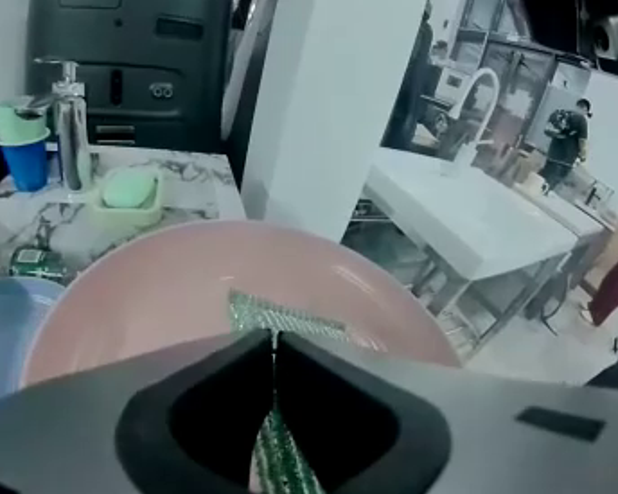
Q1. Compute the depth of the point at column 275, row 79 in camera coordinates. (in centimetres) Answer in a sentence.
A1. The range from the camera to the point at column 275, row 79 is 46.9 cm.

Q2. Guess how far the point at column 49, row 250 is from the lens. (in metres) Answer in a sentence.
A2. The depth of the point at column 49, row 250 is 0.283 m.

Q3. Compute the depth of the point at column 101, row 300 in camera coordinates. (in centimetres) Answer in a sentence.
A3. The distance between the lens and the point at column 101, row 300 is 14.9 cm.

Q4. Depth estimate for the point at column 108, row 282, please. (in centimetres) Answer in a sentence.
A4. In camera coordinates, the point at column 108, row 282 has a depth of 15.4 cm.

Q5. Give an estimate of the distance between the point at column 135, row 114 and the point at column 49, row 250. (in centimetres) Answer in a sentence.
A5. The distance of the point at column 135, row 114 from the point at column 49, row 250 is about 43.9 cm.

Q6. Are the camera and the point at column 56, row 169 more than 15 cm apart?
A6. yep

